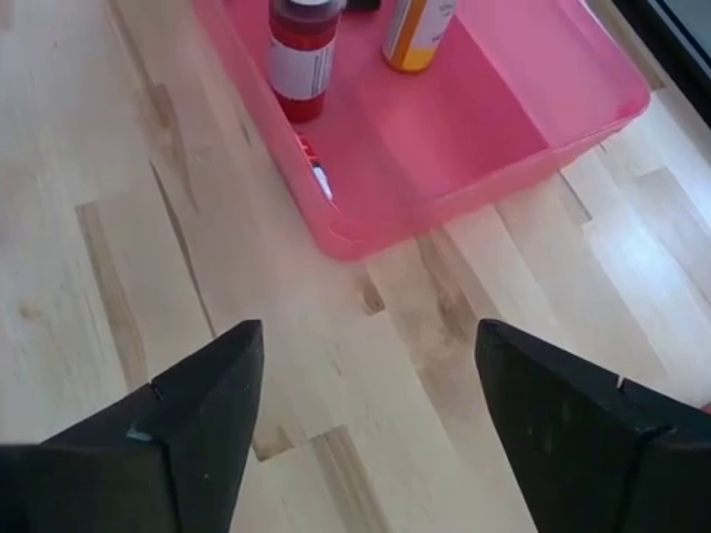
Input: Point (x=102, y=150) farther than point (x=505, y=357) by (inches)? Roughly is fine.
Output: 7
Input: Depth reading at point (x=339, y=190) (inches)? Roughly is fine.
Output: 11
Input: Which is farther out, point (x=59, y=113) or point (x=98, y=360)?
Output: point (x=59, y=113)
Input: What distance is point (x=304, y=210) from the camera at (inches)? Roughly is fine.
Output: 10
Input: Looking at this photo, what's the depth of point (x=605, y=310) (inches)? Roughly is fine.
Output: 11
